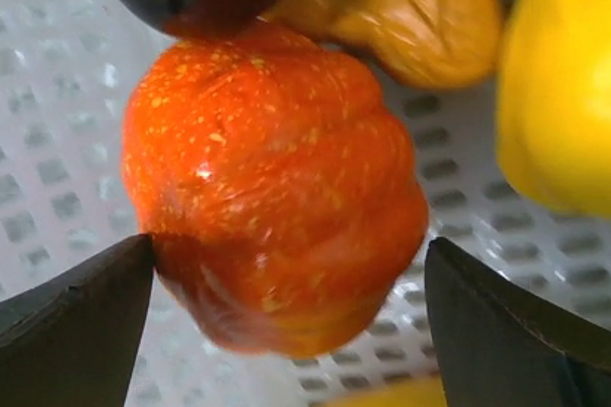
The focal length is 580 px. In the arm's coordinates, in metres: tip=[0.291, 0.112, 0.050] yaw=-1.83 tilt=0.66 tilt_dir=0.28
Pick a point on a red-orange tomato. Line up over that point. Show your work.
Red-orange tomato: pixel (265, 197)
Spot straight below the gripper: (285, 250)
Gap right in the image ≈ 0.010 m (as if seen from straight overhead; perspective puts the point's pixel left of the landing spot)
Gap up in the image ≈ 0.026 m
Image right, in the arm's axes = (cos(yaw), sin(yaw)) = (cos(-1.83), sin(-1.83)) = (-0.256, -0.967)
Image up, in the arm's axes = (-sin(yaw), cos(yaw)) = (0.967, -0.256)
Move = gap right × image right + gap up × image up = 0.010 × (-0.256, -0.967) + 0.026 × (0.967, -0.256) = (0.023, -0.016) m
Goal = tip + move = (0.291, 0.112) + (0.023, -0.016) = (0.314, 0.096) m
Distance to move = √(0.023² + (-0.016)²) = 0.028 m
Lined up already (within 0.02 m)? 0.028 ≥ 0.02, so no
